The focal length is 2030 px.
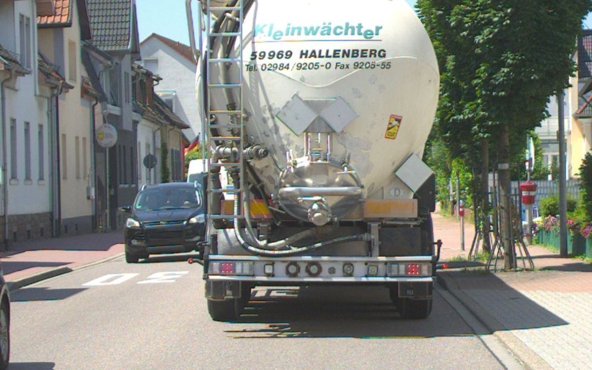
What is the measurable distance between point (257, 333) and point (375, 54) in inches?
124

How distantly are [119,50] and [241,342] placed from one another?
5488cm

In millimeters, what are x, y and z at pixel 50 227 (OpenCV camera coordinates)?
(-6706, 1156, 55729)

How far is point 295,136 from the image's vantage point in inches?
787

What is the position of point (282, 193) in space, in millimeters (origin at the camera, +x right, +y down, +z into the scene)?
(-132, 83, 20504)

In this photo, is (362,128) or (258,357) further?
(362,128)

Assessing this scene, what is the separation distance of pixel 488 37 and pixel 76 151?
3041 cm

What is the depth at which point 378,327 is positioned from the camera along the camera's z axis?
70.8 ft

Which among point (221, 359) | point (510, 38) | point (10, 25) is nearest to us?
point (221, 359)

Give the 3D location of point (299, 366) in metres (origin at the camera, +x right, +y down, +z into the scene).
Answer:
(0.03, 1.53, 17.24)

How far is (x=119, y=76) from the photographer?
242ft

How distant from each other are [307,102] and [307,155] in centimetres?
53

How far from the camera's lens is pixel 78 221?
59600 millimetres

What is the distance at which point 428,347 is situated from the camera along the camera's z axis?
62.7 ft

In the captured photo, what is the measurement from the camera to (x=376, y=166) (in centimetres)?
2009

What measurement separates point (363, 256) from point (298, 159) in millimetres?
1144

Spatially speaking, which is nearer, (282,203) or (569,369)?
(569,369)

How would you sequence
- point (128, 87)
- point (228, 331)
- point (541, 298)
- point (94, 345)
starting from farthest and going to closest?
1. point (128, 87)
2. point (541, 298)
3. point (228, 331)
4. point (94, 345)

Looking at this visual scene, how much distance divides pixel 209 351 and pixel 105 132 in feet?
160

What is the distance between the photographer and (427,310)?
22212 millimetres

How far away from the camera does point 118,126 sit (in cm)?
6820

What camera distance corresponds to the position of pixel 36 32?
53.6m

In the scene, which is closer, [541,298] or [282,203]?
[282,203]
